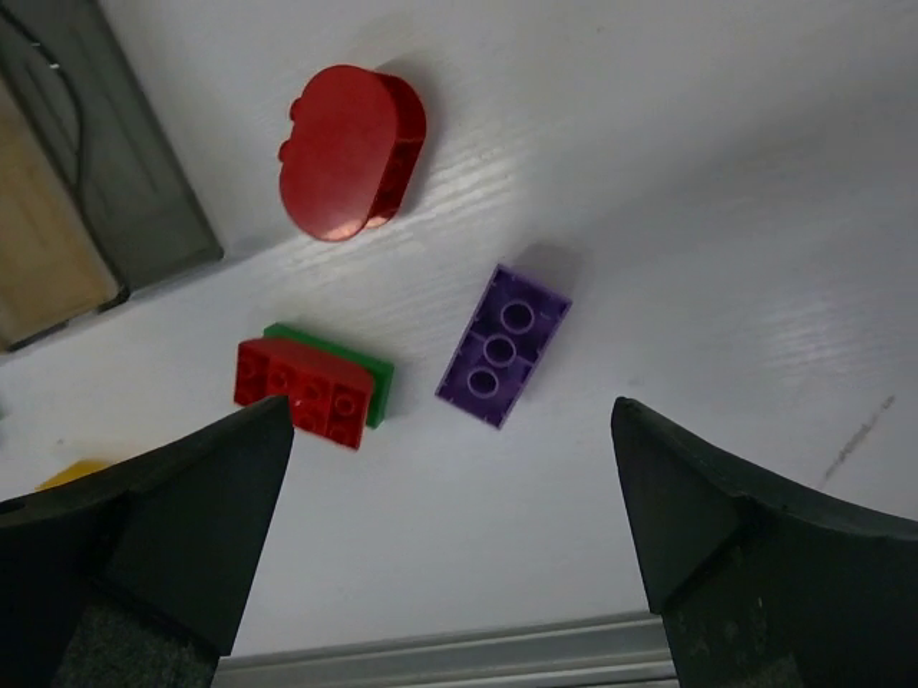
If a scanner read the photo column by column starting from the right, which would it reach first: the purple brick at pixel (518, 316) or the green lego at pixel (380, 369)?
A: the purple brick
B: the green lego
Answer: A
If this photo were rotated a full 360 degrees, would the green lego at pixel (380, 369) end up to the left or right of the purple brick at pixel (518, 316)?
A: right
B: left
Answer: B
